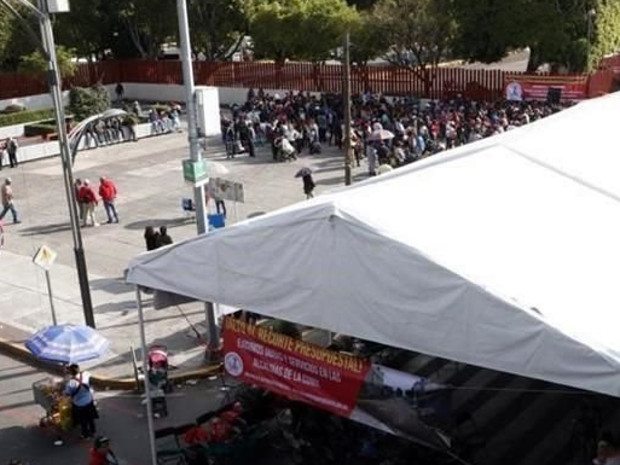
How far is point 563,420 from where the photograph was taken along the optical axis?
39.2 ft

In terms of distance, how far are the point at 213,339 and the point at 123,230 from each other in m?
9.07

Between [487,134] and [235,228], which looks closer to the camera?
[235,228]

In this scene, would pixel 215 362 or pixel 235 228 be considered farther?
pixel 215 362

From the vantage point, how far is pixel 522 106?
35.5 meters

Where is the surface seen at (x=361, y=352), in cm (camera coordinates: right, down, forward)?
(74, 170, 1168)

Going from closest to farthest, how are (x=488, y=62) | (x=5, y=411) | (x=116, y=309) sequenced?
(x=5, y=411), (x=116, y=309), (x=488, y=62)

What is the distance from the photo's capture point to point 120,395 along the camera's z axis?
1365 centimetres

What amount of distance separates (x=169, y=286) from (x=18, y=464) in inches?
101

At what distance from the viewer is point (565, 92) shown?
124 feet

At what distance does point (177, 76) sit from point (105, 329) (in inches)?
1301

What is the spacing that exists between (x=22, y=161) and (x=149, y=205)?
34.8ft

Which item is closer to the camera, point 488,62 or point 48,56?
point 48,56

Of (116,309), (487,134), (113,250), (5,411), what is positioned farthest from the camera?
(487,134)

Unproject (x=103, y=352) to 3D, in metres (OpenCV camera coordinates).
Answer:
(-3.06, 1.79, 12.52)

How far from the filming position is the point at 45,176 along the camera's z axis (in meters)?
30.6

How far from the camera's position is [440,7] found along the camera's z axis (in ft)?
138

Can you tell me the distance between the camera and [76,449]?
11.9 metres

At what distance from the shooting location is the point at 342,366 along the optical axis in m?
9.30

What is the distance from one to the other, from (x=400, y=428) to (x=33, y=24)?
40514 mm

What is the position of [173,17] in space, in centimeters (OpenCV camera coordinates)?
(-770, -1220, 4836)

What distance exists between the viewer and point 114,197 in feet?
79.2

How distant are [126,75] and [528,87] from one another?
2385cm
